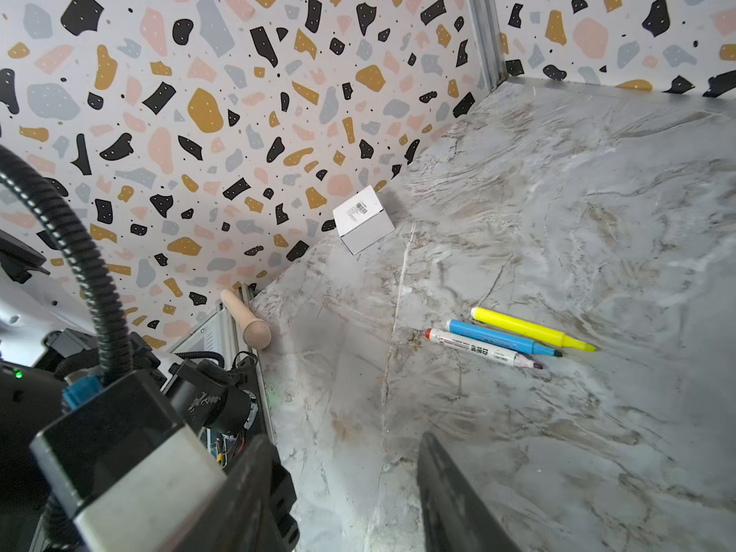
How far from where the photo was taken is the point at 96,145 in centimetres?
48.2

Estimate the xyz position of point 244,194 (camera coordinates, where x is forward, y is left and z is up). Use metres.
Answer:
(0.621, 0.258, 0.157)

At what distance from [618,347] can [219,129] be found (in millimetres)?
647

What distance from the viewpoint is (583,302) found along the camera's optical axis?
359 millimetres

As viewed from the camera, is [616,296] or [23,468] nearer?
[23,468]

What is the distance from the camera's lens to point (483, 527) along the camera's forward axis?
0.064 meters

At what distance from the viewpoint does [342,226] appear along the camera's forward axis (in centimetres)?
56.7

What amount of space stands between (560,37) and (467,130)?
0.622 ft

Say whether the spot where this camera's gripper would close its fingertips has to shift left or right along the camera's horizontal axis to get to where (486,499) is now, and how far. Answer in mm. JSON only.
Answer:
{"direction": "right", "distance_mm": 116}

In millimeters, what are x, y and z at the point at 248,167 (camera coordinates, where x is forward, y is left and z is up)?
(600, 242, 203)

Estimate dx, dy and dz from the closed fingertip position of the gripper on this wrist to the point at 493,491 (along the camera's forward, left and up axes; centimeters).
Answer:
(20.5, -12.3, -13.8)

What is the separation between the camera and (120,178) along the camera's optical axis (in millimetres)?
518

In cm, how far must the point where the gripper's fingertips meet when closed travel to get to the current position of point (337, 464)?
33.1

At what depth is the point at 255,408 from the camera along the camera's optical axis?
1.557ft

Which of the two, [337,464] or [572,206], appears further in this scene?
[572,206]

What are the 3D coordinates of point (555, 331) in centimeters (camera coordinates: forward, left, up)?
(34.3, -19.6, -5.4)

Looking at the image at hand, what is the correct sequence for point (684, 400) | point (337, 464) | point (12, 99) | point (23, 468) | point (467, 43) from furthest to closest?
point (467, 43) → point (12, 99) → point (337, 464) → point (684, 400) → point (23, 468)

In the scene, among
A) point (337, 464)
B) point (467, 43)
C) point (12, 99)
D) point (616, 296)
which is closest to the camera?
point (616, 296)

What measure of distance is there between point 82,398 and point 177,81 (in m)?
0.571

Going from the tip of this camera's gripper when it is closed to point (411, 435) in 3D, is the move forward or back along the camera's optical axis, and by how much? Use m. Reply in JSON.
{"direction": "forward", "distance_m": 0.265}

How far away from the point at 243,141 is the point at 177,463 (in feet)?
1.968

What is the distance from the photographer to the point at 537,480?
29.1 centimetres

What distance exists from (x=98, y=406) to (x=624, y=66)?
0.719m

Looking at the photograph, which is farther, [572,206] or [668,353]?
[572,206]

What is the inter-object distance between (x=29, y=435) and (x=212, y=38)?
567 millimetres

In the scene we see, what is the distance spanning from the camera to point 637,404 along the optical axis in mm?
292

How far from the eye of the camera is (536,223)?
1.452 feet
